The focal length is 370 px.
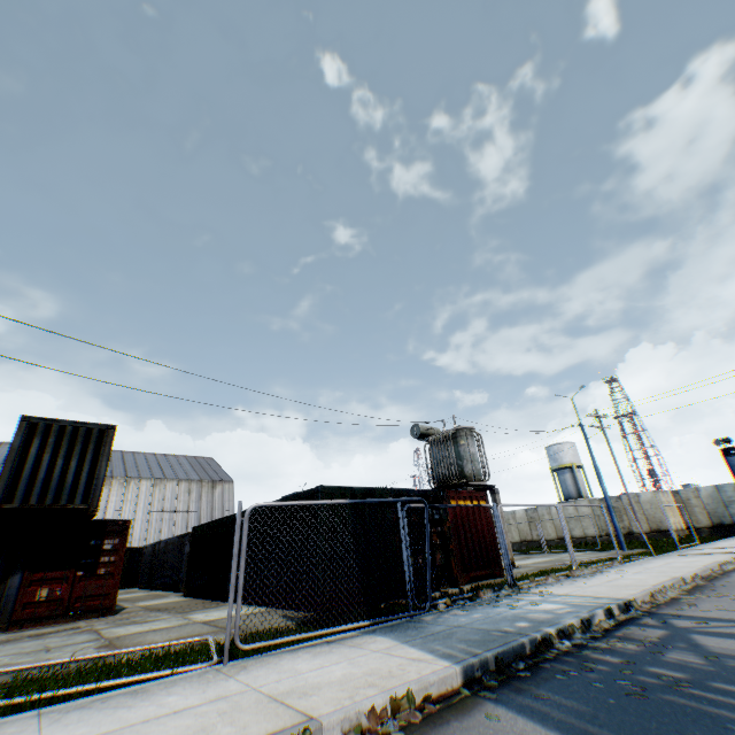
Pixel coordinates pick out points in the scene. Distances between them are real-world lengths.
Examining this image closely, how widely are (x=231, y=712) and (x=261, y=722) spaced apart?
500 mm

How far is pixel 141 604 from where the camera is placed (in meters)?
15.2

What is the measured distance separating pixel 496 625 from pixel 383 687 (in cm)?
320

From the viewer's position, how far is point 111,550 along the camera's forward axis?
512 inches

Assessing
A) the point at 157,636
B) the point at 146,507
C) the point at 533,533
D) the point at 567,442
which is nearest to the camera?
the point at 157,636

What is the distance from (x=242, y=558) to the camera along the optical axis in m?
5.69

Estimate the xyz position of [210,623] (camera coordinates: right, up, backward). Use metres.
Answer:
(-3.85, -6.27, -9.02)

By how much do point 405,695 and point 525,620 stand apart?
11.8ft

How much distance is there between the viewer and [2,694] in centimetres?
475

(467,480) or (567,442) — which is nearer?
(467,480)

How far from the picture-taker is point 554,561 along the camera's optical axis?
18.9 metres

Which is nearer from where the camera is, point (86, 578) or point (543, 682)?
point (543, 682)

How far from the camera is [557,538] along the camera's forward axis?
33.2 m

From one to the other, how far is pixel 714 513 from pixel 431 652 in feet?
116

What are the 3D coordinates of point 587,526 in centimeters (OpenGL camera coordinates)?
(1889, -1366, -3156)

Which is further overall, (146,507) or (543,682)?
(146,507)

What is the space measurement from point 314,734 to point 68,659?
5.71m

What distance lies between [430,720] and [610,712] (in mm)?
1656

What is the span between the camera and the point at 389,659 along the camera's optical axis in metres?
4.82

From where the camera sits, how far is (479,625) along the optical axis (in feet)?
20.7

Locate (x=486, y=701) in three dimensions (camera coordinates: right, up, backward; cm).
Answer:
(125, -350, -385)

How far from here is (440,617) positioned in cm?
727

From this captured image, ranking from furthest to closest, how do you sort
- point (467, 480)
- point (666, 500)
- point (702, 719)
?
1. point (666, 500)
2. point (467, 480)
3. point (702, 719)
